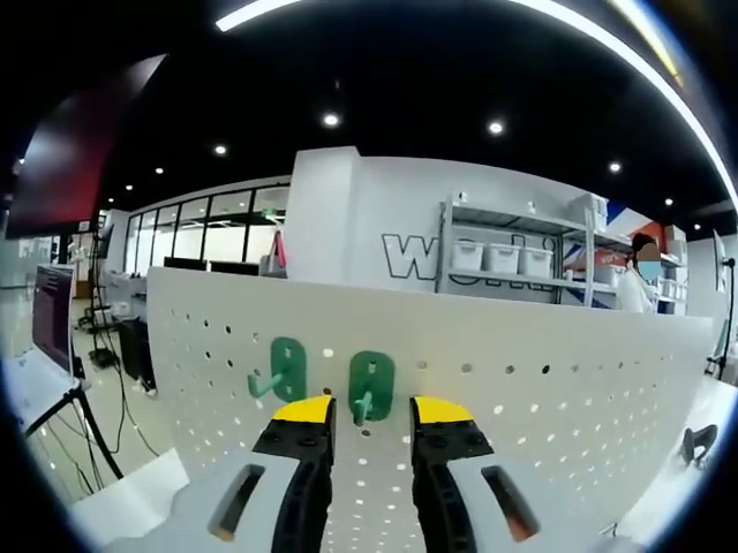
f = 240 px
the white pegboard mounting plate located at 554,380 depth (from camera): 11 centimeters
